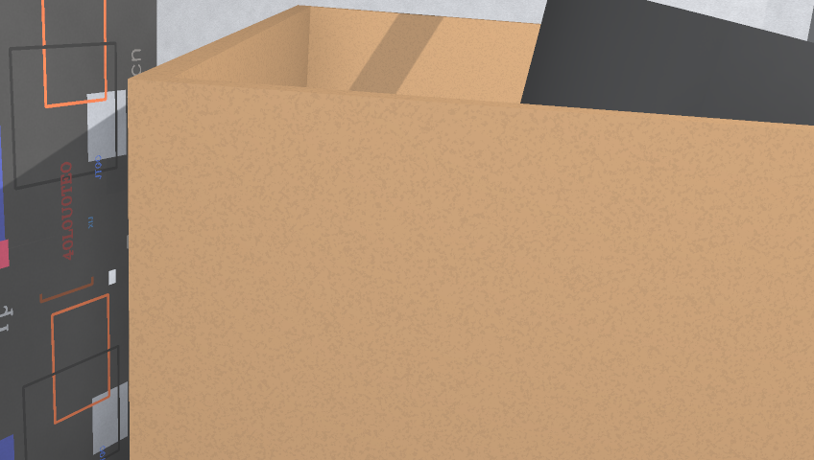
I'd like the distance from the camera to point 12,170. I need it in centimetres. Reply in plain English.
That's 30.0 centimeters.
what is distance of point 123,237 to the camera
I need it in centimetres. Reply in plain English.
Roughly 35.0 centimeters.
Find the distance between point 574,88 and point 521,270. I need it in centimetres. Reply in plain English.
They're about 8.9 centimeters apart.
Estimate the extra distance from the camera to point 574,88 compared with point 765,45. I need it in centimetres. Reply in plain English.
Something like 4.3 centimeters.
Give the 3D distance separating point 668,317 and point 350,169. I need it in centimetres. Reply in plain English.
Roughly 9.4 centimeters.
